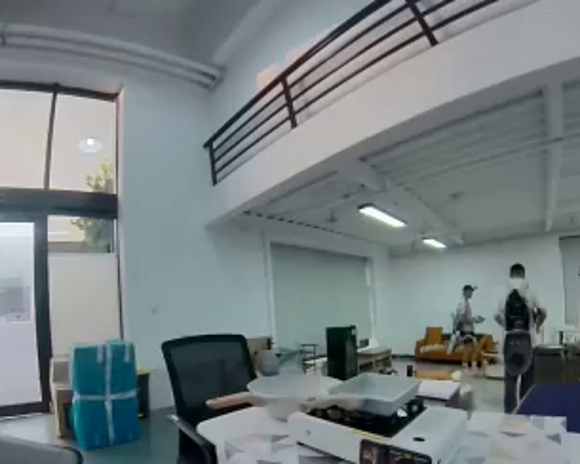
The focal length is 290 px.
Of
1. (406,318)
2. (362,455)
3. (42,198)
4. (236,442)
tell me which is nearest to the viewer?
(362,455)

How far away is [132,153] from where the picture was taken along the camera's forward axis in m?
3.592

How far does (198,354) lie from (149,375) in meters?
2.215

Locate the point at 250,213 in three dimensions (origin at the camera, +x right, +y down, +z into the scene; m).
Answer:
(-0.616, -0.296, 4.702)

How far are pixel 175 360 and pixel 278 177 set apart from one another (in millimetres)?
2340

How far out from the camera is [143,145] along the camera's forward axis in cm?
374.4

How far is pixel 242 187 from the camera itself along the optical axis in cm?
356.2

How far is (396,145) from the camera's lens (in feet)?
10.400

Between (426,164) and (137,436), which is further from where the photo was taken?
(426,164)

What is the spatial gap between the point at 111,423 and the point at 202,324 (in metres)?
1.996

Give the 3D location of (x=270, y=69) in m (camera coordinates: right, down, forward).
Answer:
(-0.136, -2.076, 3.747)

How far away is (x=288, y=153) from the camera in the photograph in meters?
3.088

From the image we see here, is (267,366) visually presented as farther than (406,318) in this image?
No

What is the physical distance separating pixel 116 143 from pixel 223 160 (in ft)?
5.011

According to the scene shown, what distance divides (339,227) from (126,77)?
4430 millimetres

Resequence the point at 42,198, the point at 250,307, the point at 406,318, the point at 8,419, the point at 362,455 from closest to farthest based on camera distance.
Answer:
the point at 362,455, the point at 8,419, the point at 42,198, the point at 250,307, the point at 406,318

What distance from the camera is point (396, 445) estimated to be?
0.433 meters

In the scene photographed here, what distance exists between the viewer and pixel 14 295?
2240 mm

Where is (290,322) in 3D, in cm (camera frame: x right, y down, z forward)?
(4.7, 151.1, 486.0)

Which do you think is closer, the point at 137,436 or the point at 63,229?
the point at 137,436

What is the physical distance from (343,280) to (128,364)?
192.05 inches

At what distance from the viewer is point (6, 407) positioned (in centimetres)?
172.7

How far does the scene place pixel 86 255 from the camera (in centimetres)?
302.5
